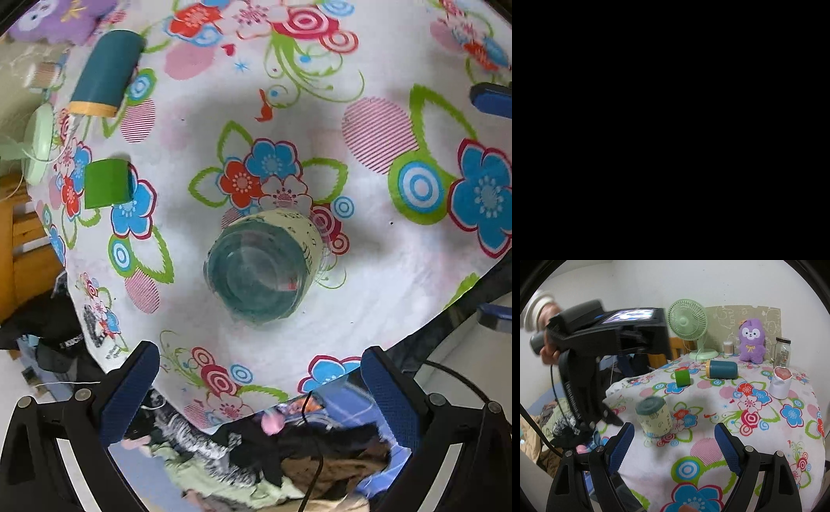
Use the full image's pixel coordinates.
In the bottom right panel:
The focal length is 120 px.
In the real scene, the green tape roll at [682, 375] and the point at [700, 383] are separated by seven centimetres, point to point.
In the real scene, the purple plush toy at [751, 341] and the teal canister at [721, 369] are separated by twenty-four centimetres, point to point.
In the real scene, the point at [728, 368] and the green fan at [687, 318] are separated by twenty-nine centimetres, point to point.
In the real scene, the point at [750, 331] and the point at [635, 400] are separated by fifty-six centimetres, point to point.
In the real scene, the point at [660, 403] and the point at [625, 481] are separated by sixteen centimetres, point to point.
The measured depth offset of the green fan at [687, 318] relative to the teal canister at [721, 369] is nine centimetres.
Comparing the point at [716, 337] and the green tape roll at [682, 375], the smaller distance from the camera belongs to the green tape roll at [682, 375].
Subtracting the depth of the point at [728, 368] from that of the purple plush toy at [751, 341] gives six centimetres.
